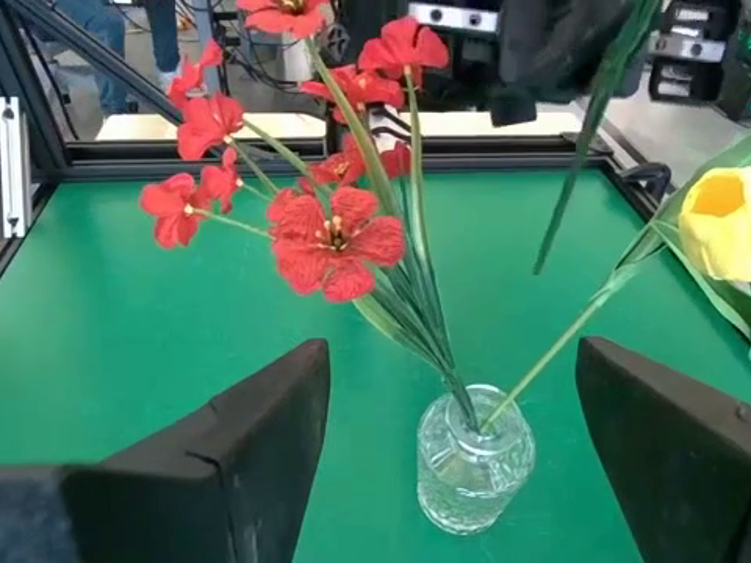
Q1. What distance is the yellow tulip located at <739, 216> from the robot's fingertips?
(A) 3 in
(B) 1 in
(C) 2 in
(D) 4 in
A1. D

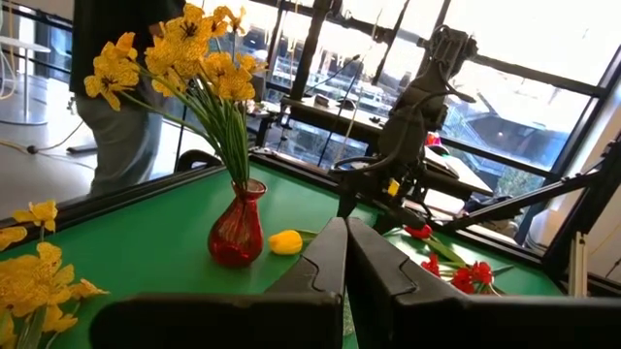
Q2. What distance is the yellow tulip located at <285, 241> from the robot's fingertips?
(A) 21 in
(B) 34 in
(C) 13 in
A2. C

